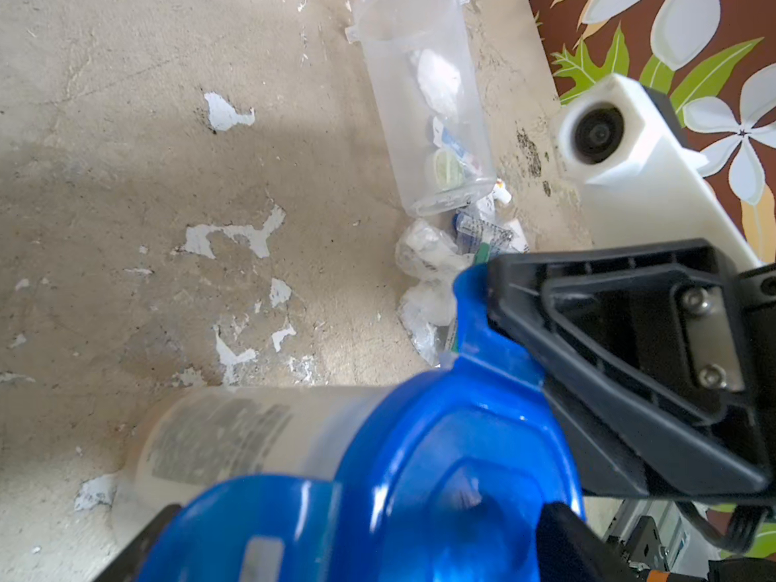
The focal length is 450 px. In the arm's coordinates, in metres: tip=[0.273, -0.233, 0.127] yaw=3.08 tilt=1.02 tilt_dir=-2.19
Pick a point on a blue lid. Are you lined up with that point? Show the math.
Blue lid: pixel (409, 571)
Going straight down, the gripper lands at: (369, 530)
Gap right in the picture ≈ -0.007 m (as if seen from straight overhead; perspective puts the point's pixel right of the landing spot)
Gap up in the picture ≈ -0.003 m
Picture right, in the arm's axes = (cos(yaw), sin(yaw)) = (cos(3.08), sin(3.08)) = (-0.998, 0.062)
Picture up, in the arm's axes = (-sin(yaw), cos(yaw)) = (-0.062, -0.998)
Move = gap right × picture right + gap up × picture up = -0.007 × (-0.998, 0.062) + (-0.003) × (-0.062, -0.998) = (0.007, 0.003) m
Target = tip + move = (0.273, -0.233) + (0.007, 0.003) = (0.280, -0.230) m
Length of the move = √(0.007² + 0.003²) = 0.008 m
Lined up (within 0.02 m)? 0.008 < 0.02, so yes
